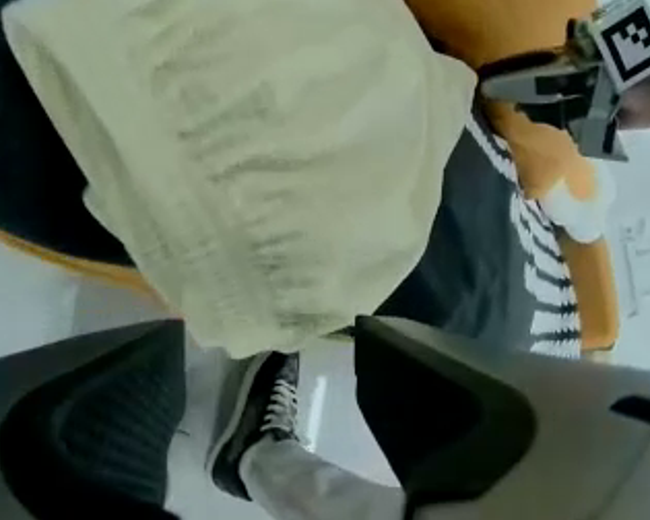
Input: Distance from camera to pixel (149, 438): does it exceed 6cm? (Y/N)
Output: Y.
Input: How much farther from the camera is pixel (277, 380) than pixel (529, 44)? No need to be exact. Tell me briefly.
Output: 20cm more distance.
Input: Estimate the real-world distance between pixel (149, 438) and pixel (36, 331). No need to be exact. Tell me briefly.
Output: Somewhere around 39cm.
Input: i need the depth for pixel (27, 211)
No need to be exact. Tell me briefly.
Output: Estimated at 8cm.
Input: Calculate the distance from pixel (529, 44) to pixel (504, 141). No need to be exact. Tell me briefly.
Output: That's roughly 17cm.
